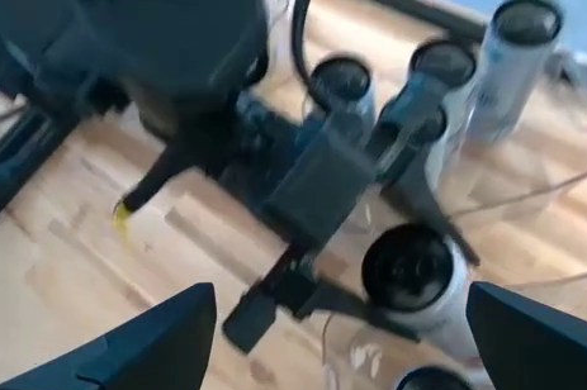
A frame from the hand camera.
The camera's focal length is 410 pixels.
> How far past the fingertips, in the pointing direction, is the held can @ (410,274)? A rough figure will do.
11 centimeters
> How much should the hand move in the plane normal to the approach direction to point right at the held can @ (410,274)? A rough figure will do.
4 centimeters to the right, 5 centimeters down
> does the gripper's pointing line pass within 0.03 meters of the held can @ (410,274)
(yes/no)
no
